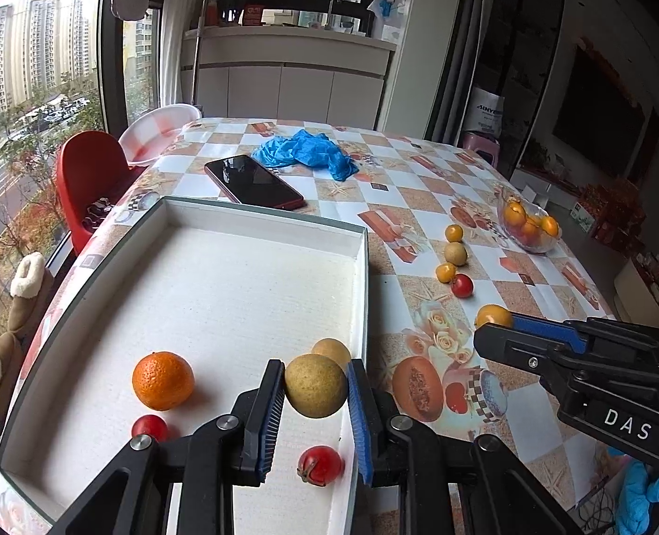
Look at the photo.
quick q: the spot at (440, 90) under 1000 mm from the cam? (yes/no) No
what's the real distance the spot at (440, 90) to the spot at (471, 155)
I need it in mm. 1001 mm or so.
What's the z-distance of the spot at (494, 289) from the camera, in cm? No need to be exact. About 29 cm.
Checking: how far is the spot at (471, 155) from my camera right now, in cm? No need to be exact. I'd say 69 cm.
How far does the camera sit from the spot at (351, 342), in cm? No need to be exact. The depth is 20 cm.
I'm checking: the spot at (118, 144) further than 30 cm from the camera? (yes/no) Yes
